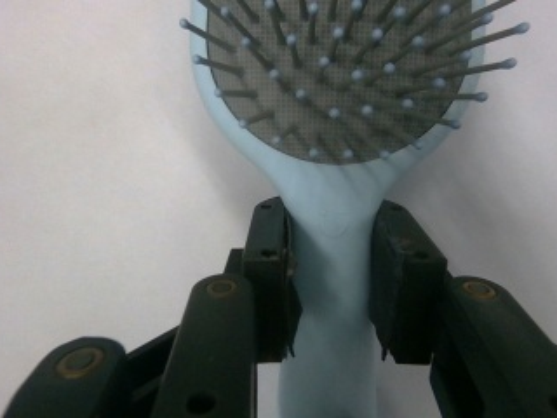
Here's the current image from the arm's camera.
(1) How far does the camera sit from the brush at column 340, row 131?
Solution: 71 mm.
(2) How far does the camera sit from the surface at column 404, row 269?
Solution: 65 mm.
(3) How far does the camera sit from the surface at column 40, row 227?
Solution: 124 mm.
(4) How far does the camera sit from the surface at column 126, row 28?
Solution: 123 mm.
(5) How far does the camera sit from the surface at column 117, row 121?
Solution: 123 mm.
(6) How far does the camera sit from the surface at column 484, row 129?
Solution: 125 mm.
